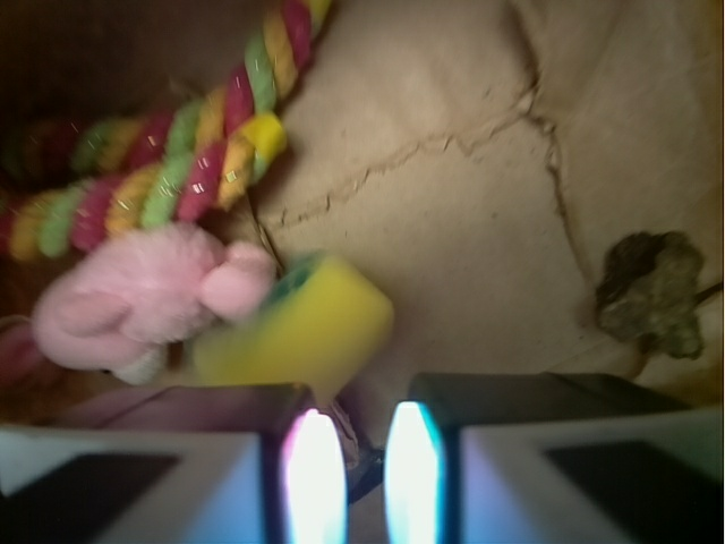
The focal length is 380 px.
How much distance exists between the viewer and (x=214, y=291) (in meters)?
0.13

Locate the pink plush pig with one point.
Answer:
(136, 300)

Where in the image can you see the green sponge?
[300,323]
